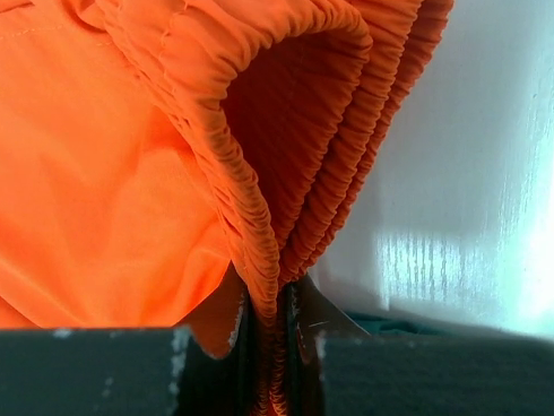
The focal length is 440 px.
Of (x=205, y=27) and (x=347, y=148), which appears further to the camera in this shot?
(x=347, y=148)

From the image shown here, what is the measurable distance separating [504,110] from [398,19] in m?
0.05

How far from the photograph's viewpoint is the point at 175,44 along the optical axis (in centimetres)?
9.0

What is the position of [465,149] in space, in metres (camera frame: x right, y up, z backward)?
(0.064, 0.019, -0.146)

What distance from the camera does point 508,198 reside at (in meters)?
0.15

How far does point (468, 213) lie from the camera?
15.4cm

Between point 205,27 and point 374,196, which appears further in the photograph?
point 374,196

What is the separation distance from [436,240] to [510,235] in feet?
0.08

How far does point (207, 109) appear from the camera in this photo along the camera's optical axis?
0.09 metres

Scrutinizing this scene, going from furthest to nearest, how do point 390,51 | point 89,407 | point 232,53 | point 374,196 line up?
point 374,196 → point 390,51 → point 232,53 → point 89,407

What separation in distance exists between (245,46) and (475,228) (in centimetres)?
11.2

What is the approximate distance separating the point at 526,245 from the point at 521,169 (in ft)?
0.09

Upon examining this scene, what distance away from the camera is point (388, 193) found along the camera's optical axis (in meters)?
0.17

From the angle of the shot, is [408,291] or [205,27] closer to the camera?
[205,27]

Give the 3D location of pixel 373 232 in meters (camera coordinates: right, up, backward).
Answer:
(0.039, -0.010, -0.174)

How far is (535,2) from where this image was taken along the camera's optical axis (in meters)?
0.12

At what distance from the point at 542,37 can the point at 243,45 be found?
0.301 ft

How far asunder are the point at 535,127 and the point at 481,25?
1.40 inches

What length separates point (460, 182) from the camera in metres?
0.15

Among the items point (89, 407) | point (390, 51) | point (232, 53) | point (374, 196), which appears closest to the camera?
point (89, 407)

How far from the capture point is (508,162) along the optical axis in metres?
0.14

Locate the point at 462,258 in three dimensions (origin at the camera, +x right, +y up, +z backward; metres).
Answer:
(0.070, -0.019, -0.162)

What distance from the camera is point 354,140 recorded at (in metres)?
0.13
